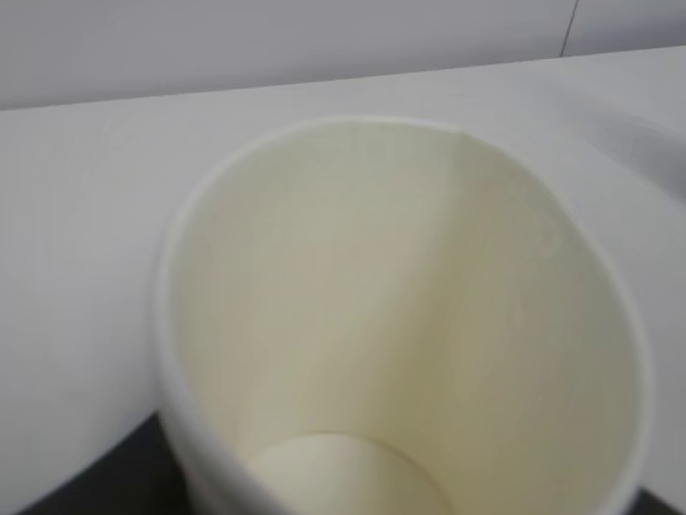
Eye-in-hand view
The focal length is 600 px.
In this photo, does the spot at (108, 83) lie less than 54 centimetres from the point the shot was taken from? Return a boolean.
True
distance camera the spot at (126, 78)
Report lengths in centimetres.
Close to 30.4 centimetres.
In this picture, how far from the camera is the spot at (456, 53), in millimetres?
398 millimetres from the camera.
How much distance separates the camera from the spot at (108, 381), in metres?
Somewhere near 0.160 metres.
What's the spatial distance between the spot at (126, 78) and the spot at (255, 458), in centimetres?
Somewhere around 22.6 centimetres.
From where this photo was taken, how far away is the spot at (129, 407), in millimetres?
Maybe 155 millimetres.
